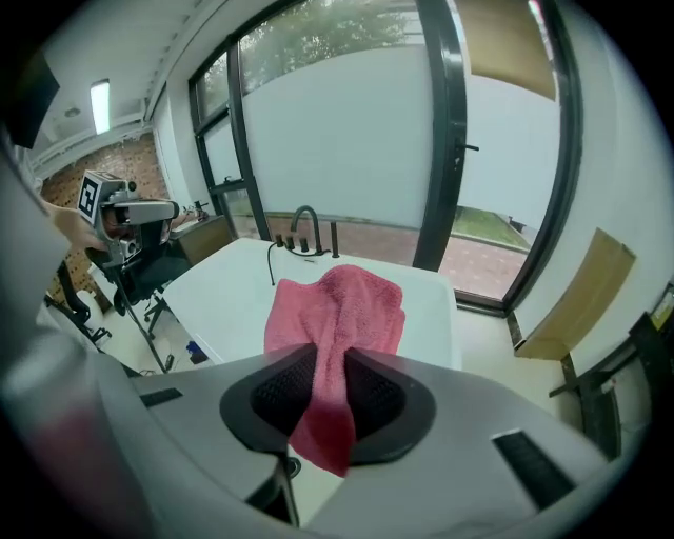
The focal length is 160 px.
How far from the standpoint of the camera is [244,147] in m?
1.072

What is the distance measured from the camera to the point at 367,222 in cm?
107.6

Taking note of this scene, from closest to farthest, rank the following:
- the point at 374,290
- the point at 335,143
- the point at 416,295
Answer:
the point at 374,290 < the point at 416,295 < the point at 335,143

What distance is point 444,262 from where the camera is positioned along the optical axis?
3.308 ft

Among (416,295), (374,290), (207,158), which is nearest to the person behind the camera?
(374,290)

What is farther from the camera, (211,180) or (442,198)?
(211,180)

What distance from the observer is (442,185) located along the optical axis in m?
0.709

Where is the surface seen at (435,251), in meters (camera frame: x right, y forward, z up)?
(0.643, 0.941, 0.119)

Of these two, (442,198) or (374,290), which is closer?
(374,290)

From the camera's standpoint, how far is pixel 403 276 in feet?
1.962

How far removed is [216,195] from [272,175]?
1226 mm

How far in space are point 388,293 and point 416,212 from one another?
953mm

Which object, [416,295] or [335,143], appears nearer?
[416,295]

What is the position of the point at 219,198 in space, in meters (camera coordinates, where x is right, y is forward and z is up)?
(-1.534, 1.691, 0.925)

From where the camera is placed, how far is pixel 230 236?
1.311 metres

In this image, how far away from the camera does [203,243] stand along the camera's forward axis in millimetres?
1115

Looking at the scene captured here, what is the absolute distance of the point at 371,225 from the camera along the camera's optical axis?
3.549ft

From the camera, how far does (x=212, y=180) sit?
1561 millimetres

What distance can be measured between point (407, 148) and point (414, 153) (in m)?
0.046

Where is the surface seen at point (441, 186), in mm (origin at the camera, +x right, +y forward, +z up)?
(568, 715, 449)

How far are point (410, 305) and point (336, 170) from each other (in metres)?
0.918

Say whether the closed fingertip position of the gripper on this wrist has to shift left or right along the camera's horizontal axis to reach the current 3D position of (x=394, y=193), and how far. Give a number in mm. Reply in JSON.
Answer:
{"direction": "right", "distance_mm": 352}

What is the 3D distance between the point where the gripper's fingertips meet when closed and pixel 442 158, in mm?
985

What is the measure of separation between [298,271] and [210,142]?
6.434 feet

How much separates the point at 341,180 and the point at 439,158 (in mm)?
598

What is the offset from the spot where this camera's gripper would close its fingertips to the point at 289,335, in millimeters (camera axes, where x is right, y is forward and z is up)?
(-31, 10, 1)

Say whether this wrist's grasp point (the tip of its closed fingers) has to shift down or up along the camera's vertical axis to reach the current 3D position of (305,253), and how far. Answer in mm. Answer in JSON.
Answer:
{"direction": "up", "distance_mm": 143}
